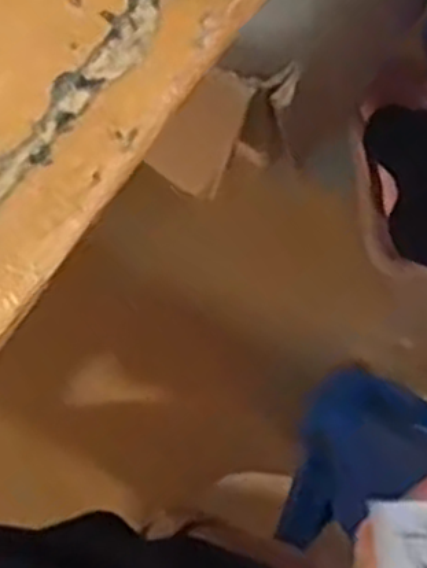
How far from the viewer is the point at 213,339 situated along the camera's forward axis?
3.244ft

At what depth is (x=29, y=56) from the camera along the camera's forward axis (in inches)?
9.80

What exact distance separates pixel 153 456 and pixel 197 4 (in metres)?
0.791

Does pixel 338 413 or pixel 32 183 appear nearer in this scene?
pixel 32 183

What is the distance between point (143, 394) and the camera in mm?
997

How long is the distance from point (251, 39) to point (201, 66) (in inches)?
26.35

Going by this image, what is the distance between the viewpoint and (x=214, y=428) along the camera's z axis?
99.5 centimetres

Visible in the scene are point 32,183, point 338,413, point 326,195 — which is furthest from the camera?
point 326,195

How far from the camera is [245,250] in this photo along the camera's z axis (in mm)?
978

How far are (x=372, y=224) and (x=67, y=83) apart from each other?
2.538ft

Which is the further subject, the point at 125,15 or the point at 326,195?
the point at 326,195

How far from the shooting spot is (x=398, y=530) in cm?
31.2

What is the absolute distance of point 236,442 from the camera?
3.261 ft

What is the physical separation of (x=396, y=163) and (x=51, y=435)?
43.8cm

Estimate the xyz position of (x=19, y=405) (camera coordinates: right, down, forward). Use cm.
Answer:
(-19.4, 12.0, 99.1)

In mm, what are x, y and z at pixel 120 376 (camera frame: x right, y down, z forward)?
(-94, 92, 996)

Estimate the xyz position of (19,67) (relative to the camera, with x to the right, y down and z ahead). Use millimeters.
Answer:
(-51, -57, 248)

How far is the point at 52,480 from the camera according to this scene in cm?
100.0

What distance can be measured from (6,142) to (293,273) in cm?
75.4

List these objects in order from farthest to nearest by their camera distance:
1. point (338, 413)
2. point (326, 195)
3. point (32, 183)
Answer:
point (326, 195)
point (338, 413)
point (32, 183)

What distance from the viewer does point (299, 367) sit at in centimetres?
99.5

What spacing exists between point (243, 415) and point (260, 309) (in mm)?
107
